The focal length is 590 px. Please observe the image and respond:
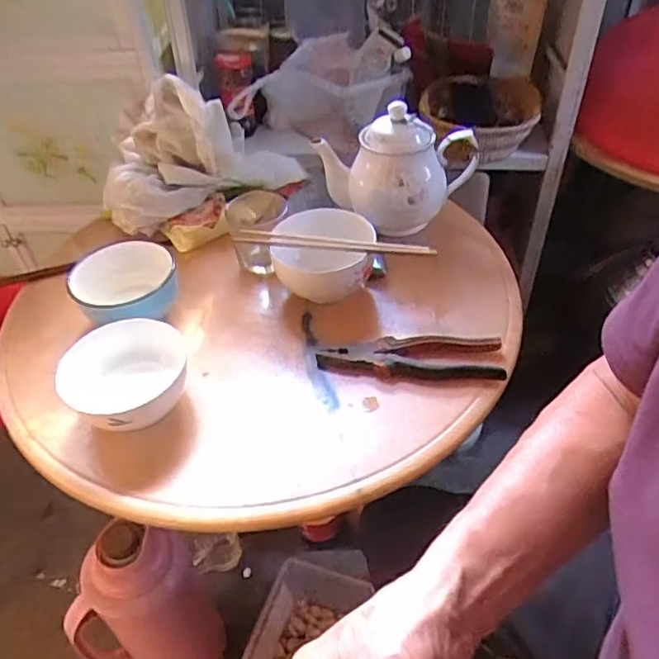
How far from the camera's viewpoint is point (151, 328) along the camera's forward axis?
61.5cm

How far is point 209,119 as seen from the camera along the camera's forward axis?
2.431ft

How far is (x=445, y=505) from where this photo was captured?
1.07 metres

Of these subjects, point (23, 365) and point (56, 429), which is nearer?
point (56, 429)

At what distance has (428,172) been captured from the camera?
721 mm

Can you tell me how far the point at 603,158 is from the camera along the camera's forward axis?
37.87 inches

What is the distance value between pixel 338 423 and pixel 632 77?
0.77 meters

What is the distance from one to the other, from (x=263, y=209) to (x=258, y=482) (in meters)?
0.40

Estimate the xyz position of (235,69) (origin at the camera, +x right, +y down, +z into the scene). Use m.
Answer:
(-0.150, -0.415, 0.947)

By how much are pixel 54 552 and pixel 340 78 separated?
38.18 inches

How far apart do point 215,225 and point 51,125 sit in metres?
0.38

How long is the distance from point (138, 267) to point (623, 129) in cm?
78.3

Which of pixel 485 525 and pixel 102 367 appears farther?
pixel 102 367

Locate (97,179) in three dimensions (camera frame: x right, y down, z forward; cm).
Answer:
(-40.5, -26.1, 103.3)

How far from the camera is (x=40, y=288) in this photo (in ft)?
2.50

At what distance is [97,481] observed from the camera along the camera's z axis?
546mm

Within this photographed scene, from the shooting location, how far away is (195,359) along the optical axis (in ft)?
2.11

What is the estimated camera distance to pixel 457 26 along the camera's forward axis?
105.2 centimetres

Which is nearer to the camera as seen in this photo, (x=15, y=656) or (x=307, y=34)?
(x=15, y=656)

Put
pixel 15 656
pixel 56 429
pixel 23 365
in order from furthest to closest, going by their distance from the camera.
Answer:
1. pixel 15 656
2. pixel 23 365
3. pixel 56 429

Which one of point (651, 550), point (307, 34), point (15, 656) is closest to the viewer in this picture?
point (651, 550)

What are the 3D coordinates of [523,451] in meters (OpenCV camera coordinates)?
(0.116, 0.073, 0.355)

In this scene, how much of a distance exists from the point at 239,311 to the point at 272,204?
0.20 metres
